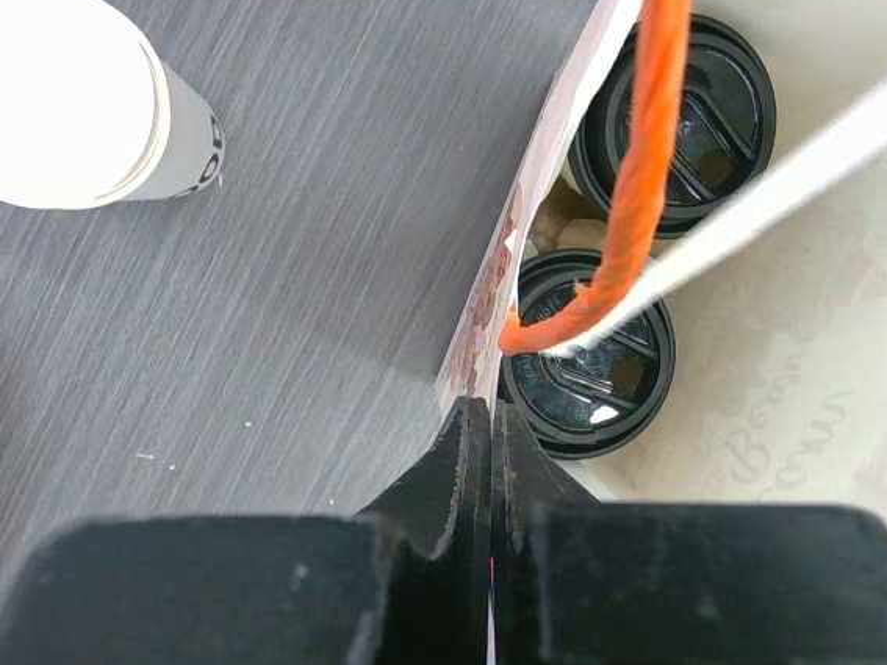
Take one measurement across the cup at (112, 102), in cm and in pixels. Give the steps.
True size ≈ 7.4 cm
Edges: (112, 8), (112, 201)
Apparent size = 201 - 8 = 193 px
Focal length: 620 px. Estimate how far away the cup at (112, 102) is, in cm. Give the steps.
Depth = focal length · true size / apparent size = 620 · 7.4 / 193 = 23.8 cm
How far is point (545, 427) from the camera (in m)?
0.246
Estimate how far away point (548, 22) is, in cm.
37.2
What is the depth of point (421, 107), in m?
0.371
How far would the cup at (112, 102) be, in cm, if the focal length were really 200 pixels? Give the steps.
Depth = focal length · true size / apparent size = 200 · 7.4 / 193 = 7.7 cm
